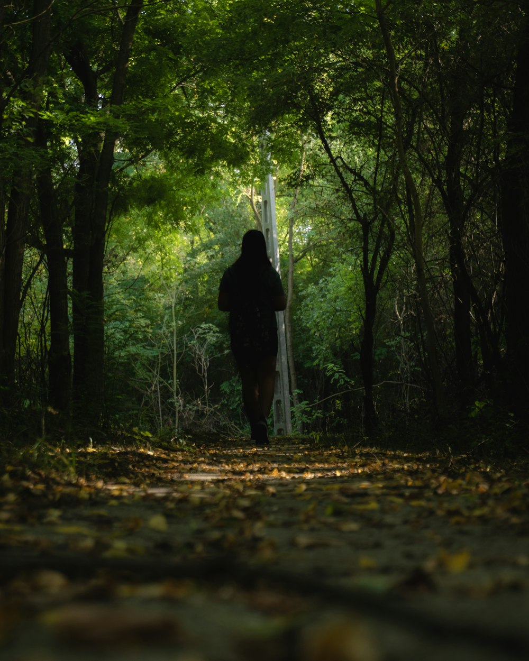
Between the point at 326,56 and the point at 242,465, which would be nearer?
the point at 242,465

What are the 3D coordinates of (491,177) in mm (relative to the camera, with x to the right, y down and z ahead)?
(2310, -1557, 7395)

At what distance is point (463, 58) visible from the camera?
7246mm

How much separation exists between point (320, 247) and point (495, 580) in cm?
2838

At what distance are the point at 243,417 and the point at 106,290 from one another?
8687 mm

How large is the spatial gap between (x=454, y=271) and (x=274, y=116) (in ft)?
10.3

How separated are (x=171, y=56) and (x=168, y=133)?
1094 mm

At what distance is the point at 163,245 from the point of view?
14.7 metres

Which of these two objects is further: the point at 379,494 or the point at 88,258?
the point at 88,258

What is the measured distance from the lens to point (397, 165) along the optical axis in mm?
8133

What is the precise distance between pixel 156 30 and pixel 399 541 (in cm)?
1020

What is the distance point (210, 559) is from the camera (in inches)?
82.4

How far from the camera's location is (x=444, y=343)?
9477mm

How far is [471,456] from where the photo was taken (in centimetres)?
573

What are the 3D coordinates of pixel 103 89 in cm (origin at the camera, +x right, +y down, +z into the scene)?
(-253, -379, 1144)

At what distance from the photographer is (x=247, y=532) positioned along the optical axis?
257 centimetres

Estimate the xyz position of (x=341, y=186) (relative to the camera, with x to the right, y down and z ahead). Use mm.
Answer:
(1163, -2179, 10992)

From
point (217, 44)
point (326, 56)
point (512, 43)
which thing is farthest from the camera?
point (217, 44)

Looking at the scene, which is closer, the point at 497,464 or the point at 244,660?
the point at 244,660

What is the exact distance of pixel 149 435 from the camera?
7559 mm

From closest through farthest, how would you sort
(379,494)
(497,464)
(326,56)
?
1. (379,494)
2. (497,464)
3. (326,56)

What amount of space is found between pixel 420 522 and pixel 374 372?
23647mm

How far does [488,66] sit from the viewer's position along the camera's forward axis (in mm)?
7172
